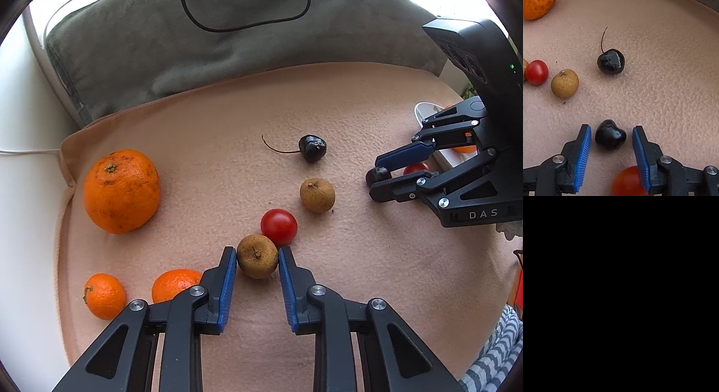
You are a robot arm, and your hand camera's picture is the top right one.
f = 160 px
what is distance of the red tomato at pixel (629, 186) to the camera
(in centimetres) 8.9 centimetres
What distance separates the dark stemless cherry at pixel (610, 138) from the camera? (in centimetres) 11.3 centimetres
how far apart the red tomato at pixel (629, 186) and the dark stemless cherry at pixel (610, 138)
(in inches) 1.5 inches
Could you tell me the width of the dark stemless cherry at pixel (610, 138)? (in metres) 0.022 metres
